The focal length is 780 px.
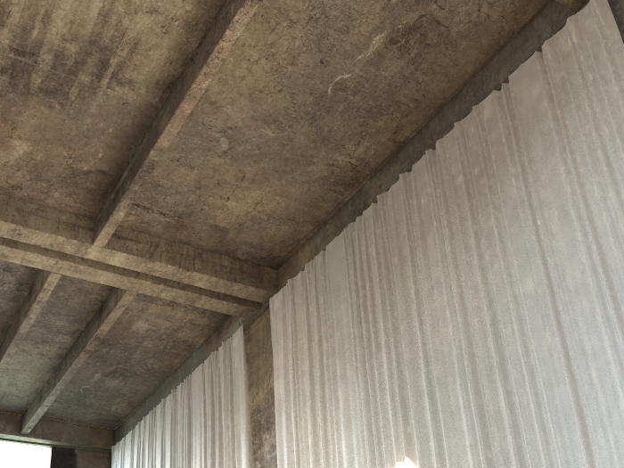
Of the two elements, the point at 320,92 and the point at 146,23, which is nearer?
the point at 146,23

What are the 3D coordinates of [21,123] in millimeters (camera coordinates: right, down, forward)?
(-4205, -1585, 11563)

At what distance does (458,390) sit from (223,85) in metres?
5.28

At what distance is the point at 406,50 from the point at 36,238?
21.6 feet

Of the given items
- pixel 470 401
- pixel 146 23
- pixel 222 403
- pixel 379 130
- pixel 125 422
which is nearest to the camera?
pixel 470 401

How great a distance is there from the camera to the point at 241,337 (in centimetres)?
1535

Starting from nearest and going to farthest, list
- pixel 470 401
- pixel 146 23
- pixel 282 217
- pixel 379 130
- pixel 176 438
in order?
pixel 470 401, pixel 146 23, pixel 379 130, pixel 282 217, pixel 176 438

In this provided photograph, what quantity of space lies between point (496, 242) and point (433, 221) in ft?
4.59

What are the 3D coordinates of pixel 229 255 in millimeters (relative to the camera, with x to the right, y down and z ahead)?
(-1536, 401, 14656)

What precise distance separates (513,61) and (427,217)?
2268 mm

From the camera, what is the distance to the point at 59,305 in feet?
51.5

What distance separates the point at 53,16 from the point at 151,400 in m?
11.5

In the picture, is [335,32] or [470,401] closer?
[470,401]

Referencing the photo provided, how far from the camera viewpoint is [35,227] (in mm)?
12757

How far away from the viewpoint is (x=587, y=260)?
27.9 ft

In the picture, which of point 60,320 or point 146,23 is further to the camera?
point 60,320

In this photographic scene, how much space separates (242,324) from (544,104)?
26.5 ft

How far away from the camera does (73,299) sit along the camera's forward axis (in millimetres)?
15541

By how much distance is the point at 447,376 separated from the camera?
388 inches

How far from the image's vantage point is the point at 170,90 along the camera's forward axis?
37.0 feet

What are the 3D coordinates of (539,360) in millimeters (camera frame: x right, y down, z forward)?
(2508, 1393, 8630)

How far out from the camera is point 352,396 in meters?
11.5

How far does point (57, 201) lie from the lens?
1303 cm
